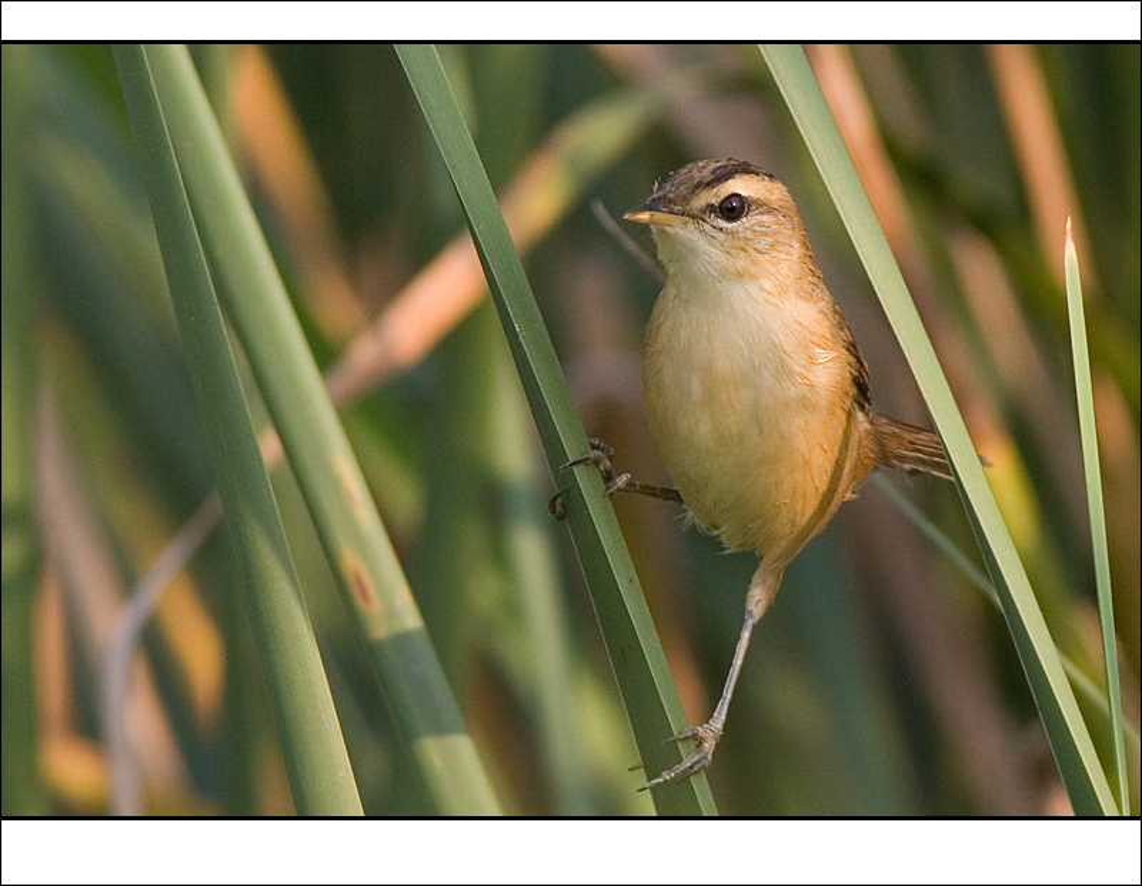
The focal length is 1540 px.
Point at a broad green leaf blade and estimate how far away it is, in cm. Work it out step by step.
Location: (563, 445)
Edges: (420, 46), (694, 811)
Apparent size = sqrt((694 - 420)^2 + (811 - 46)^2) = 813 px
Actual size ≈ 11.1 cm
Depth = focal length * actual size / apparent size = 1540 * 11.1 / 813 = 21.0 cm
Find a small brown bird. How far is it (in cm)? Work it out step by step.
Location: (754, 387)
Edges: (707, 764), (728, 160)
Apparent size = sqrt((728 - 707)^2 + (764 - 160)^2) = 604 px
Actual size ≈ 9.9 cm
Depth = focal length * actual size / apparent size = 1540 * 9.9 / 604 = 25.2 cm
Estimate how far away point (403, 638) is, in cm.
20.2
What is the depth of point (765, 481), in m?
0.253
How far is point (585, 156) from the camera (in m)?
0.292
